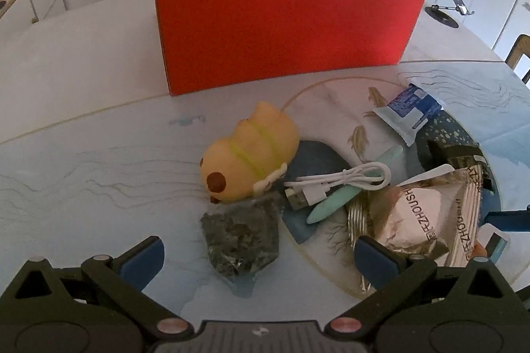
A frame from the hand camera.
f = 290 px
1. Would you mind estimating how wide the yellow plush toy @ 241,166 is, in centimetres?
Best guess: 4.1 cm.
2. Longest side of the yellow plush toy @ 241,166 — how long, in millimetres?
Maybe 76 mm.
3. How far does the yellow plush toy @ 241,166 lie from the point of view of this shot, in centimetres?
Roughly 18.4 cm.
